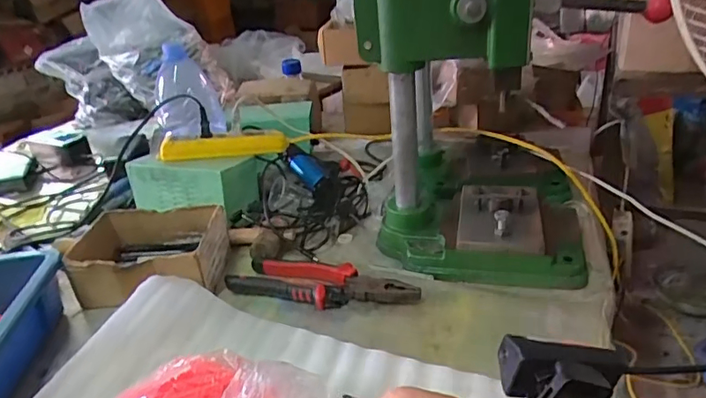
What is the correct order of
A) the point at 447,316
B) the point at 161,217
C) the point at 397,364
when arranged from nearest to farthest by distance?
the point at 397,364
the point at 447,316
the point at 161,217

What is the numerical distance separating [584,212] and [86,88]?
1083mm

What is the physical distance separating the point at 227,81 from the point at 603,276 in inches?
38.34

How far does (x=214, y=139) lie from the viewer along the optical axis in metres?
0.801

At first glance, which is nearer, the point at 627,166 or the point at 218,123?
the point at 218,123

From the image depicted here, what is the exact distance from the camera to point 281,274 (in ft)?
2.104

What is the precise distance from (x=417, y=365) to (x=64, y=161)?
3.087ft

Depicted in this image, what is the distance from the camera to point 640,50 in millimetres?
921

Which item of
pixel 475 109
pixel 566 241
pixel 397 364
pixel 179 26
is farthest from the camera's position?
pixel 179 26

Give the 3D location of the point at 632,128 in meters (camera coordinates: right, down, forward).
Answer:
(0.553, -0.140, 1.031)

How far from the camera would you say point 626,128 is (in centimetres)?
102.3

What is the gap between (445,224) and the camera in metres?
0.740

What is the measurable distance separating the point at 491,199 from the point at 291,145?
0.350 m

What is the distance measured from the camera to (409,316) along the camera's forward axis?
1.916 ft

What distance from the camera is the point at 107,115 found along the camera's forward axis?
4.115ft

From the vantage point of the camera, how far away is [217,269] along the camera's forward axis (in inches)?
25.76

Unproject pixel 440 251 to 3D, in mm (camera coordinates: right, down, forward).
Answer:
(107, 63, 643)

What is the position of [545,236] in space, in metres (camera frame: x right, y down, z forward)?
(0.231, 0.046, 0.629)

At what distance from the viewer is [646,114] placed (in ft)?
5.410

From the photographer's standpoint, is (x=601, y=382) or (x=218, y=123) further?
(x=218, y=123)

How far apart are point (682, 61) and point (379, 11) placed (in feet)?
2.254

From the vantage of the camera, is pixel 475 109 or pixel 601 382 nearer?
pixel 601 382

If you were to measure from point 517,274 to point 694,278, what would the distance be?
0.997 m
